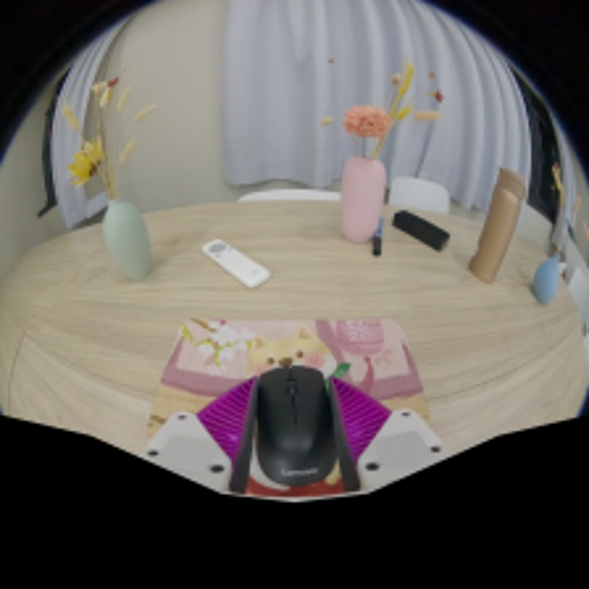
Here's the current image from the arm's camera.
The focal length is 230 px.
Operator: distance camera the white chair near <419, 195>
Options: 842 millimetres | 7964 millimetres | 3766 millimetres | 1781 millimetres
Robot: 842 millimetres
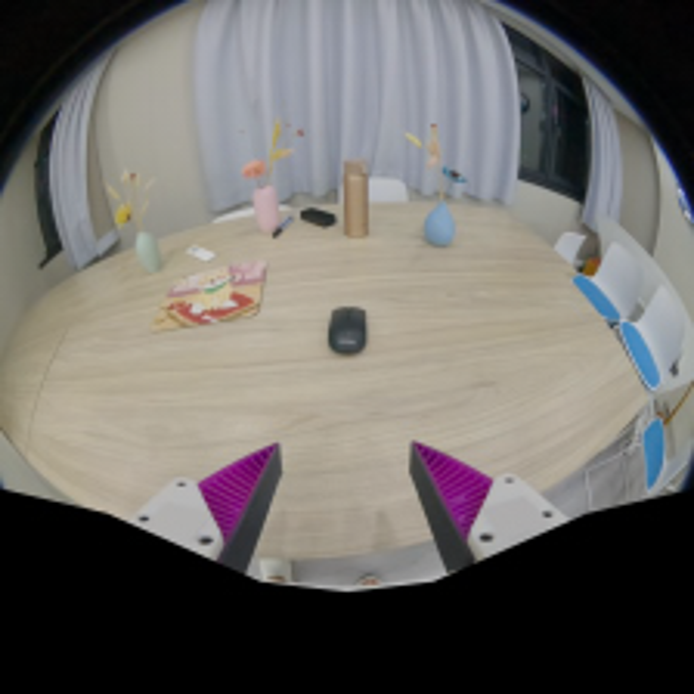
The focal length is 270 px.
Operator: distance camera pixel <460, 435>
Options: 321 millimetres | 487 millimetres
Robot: 321 millimetres
